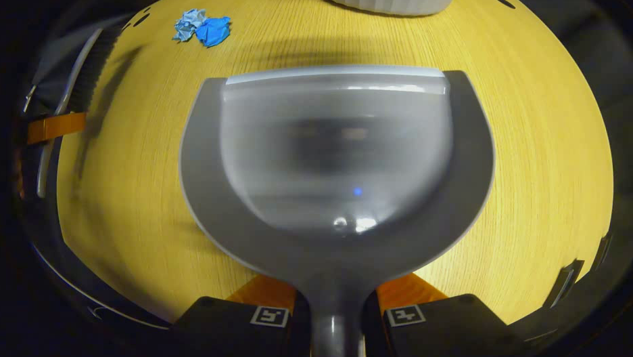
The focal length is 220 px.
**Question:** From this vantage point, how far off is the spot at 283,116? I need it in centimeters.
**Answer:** roughly 14.7 centimeters

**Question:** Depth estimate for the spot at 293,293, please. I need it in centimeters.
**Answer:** roughly 9.5 centimeters

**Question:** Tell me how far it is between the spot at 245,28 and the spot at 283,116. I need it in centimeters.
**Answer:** roughly 13.4 centimeters

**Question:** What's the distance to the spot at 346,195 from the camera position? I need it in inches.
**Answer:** roughly 5.4 inches

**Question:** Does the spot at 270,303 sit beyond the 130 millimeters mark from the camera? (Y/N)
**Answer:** N

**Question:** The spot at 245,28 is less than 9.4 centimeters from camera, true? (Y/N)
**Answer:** N

